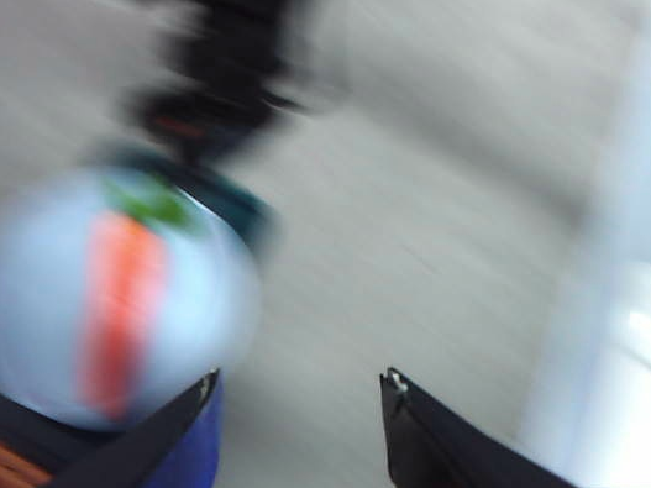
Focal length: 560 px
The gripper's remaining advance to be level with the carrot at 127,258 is 337 millimeters.
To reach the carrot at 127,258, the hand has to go left.
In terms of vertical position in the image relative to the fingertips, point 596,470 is further down.
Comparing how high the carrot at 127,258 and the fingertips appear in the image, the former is higher.
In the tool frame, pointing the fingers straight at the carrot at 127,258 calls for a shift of 147 millimeters to the left and 80 millimeters down.
